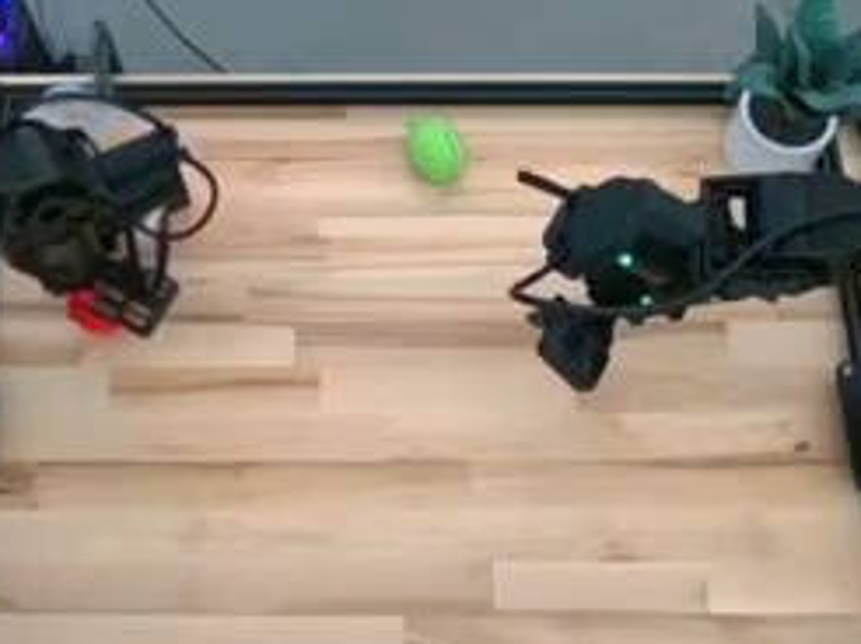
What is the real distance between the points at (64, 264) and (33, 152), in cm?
13.1
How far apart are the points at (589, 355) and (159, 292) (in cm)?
36.6
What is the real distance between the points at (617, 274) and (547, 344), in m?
0.073
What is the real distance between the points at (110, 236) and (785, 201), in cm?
53.6
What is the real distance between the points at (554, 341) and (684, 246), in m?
0.130
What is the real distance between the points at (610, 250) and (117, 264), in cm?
44.6
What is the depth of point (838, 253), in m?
0.702
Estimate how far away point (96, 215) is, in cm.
83.0
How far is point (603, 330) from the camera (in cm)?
86.5
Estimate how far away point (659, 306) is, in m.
0.823
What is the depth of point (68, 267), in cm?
89.9
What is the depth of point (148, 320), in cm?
93.8
